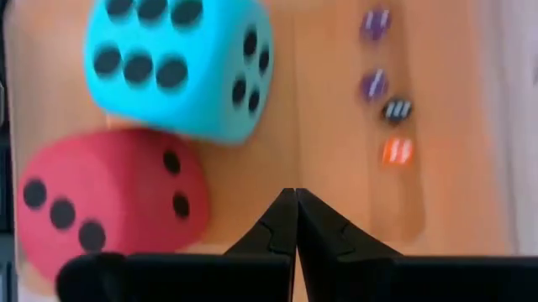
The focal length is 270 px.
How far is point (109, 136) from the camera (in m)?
0.14
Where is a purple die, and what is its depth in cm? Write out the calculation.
Position in the image: (376, 22)
Endpoints: (363, 21), (389, 27)
Size in the image = sqrt((389 - 363)^2 + (27 - 21)^2) = 27 px
True size ≈ 1.6 cm
Depth = focal length * true size / size in the image = 270 * 1.6 / 27 = 16.0 cm
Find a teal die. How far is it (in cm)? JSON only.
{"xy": [178, 55], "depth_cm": 12.4}
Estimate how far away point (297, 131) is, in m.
0.19
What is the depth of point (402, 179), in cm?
17.0
